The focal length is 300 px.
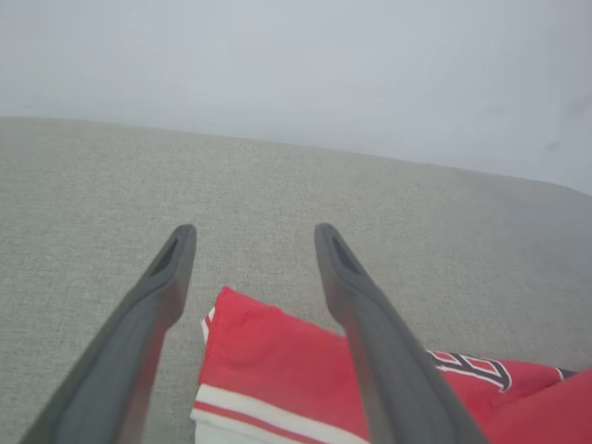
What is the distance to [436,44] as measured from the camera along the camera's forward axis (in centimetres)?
53.7

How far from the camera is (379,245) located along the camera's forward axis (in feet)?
1.005

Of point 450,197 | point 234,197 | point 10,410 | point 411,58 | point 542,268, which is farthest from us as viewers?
point 411,58

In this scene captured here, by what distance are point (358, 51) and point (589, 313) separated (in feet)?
1.563

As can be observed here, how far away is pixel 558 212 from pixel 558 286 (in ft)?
0.658

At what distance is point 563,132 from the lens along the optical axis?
709mm

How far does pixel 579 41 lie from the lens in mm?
570

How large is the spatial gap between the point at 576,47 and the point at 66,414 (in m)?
0.860

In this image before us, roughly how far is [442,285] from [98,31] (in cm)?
58.9

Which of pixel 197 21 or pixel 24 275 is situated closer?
pixel 24 275

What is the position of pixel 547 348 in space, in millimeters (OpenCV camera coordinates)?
(211, 106, 268)

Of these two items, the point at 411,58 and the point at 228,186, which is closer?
the point at 228,186

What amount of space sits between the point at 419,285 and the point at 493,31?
527 mm

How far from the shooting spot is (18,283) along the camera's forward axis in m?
0.187

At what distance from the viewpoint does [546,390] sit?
227 millimetres

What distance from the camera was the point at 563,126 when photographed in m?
0.698

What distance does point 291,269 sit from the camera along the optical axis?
0.841 feet

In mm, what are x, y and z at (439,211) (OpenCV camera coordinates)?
(173, -14, 382)

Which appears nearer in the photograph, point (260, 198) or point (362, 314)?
point (362, 314)

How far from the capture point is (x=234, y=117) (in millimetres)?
562

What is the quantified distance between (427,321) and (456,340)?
0.078 feet

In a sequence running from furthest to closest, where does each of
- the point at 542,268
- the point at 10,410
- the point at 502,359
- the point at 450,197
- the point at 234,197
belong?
the point at 450,197
the point at 542,268
the point at 234,197
the point at 502,359
the point at 10,410

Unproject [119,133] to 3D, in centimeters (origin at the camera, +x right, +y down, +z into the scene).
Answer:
(-23.1, -11.6, 36.9)
